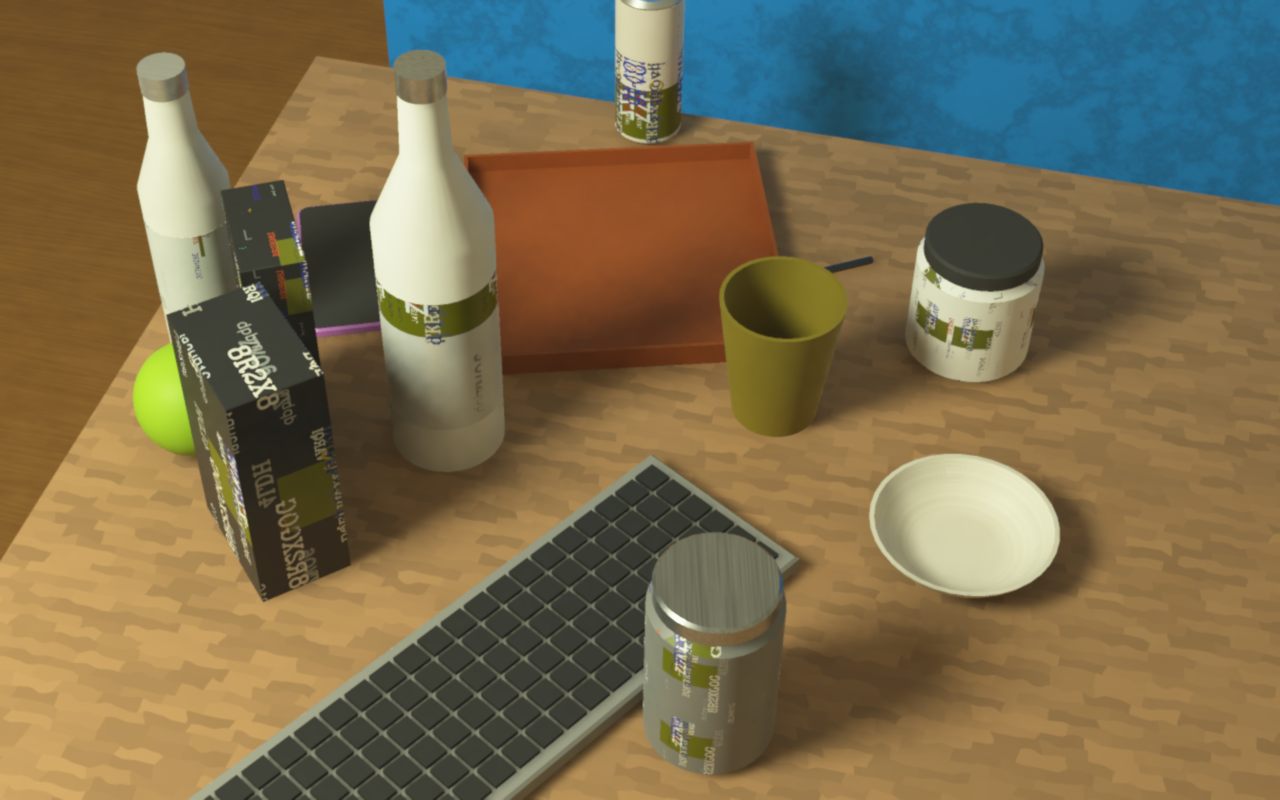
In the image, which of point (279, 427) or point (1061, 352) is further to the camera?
point (1061, 352)

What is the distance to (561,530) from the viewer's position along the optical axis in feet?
4.086

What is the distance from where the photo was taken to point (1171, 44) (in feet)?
5.417

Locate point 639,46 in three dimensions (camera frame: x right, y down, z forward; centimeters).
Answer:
(0.0, -27.0, 148.6)

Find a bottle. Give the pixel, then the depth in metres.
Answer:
(437, 285), 1.183 metres

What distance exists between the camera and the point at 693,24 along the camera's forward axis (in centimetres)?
175.2

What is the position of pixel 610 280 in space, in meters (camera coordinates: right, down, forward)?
(-0.022, -0.088, 1.434)

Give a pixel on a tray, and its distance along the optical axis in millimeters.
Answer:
(620, 251), 1458 millimeters

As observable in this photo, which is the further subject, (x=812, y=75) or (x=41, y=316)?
(x=41, y=316)

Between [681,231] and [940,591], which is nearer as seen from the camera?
[940,591]

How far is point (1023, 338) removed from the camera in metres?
1.349

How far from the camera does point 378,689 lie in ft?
3.788

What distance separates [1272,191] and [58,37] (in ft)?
6.991

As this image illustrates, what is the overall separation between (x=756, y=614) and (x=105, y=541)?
1.502 feet

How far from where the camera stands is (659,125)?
60.59 inches

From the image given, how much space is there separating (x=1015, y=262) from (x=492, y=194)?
422 millimetres

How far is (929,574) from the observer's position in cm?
123.6

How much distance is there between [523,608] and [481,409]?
0.484 feet

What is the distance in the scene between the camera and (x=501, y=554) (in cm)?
124.9
